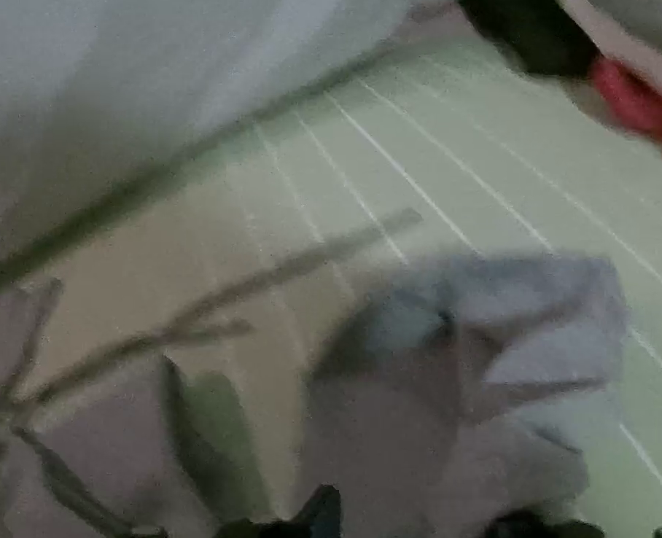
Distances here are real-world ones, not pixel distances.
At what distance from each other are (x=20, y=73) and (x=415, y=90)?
0.357 meters

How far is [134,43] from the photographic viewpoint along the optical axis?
413mm

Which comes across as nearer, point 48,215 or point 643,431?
point 643,431

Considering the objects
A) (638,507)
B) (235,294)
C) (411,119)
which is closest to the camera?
(638,507)

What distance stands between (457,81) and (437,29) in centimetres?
11.5

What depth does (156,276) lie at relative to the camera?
400mm

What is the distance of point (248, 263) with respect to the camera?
0.375 meters

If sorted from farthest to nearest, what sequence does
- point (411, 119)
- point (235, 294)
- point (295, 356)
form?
point (411, 119) > point (235, 294) > point (295, 356)

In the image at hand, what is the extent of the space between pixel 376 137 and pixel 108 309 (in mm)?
256

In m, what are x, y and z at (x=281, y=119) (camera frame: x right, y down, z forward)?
(-0.052, -0.152, 0.537)

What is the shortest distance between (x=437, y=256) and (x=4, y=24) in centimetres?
37.7

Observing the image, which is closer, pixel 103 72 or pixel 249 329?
pixel 249 329

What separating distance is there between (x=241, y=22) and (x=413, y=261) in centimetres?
28.5

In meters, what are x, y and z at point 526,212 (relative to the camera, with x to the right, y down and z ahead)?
(0.122, -0.038, 0.329)

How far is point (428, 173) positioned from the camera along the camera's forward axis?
392 millimetres

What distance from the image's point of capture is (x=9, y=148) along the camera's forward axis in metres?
0.410

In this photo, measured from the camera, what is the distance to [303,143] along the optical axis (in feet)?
1.593

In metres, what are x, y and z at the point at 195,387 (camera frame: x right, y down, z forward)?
(-0.080, 0.066, 0.303)

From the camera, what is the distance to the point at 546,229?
31.3cm

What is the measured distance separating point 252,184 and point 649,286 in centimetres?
31.7

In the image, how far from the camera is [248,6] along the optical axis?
0.442 meters

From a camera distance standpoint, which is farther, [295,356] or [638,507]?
[295,356]

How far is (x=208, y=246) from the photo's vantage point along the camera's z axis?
408mm
